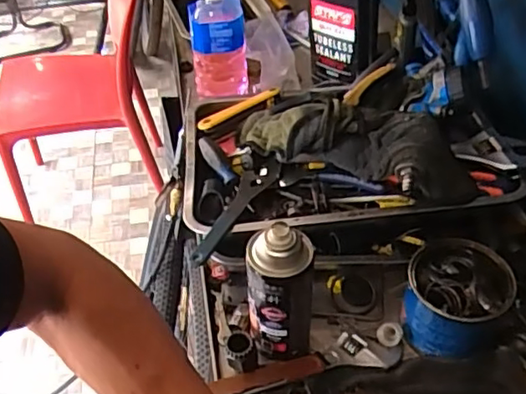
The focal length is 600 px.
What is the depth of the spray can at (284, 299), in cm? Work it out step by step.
Opposite edges: (279, 222), (279, 360)
True size ≈ 14.1 cm
Size in the image = 360 - 222 = 138 px
Depth = focal length · true size / size in the image = 600 · 14.1 / 138 = 61.3 cm
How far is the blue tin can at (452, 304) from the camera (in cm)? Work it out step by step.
Opposite edges: (459, 238), (459, 357)
True size ≈ 12.7 cm
Size in the image = 357 - 238 = 119 px
Depth = focal length · true size / size in the image = 600 · 12.7 / 119 = 64.0 cm
